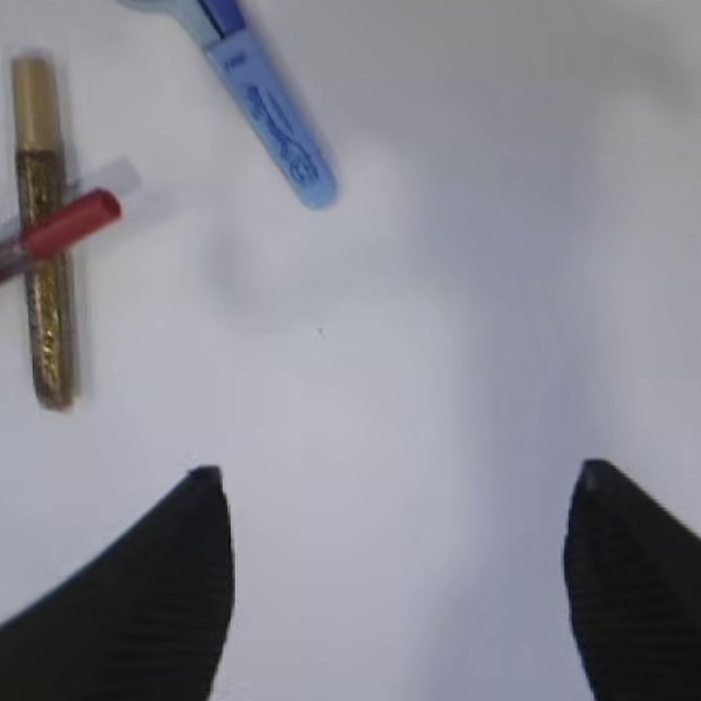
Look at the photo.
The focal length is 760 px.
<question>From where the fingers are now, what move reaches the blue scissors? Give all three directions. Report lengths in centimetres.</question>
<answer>6.3 centimeters left, 6.3 centimeters up, 19.3 centimeters forward</answer>
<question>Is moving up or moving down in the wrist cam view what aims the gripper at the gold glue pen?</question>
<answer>up</answer>
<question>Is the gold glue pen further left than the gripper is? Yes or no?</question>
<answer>yes</answer>
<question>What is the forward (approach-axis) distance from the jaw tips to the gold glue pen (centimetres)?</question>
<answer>18.2 centimeters</answer>
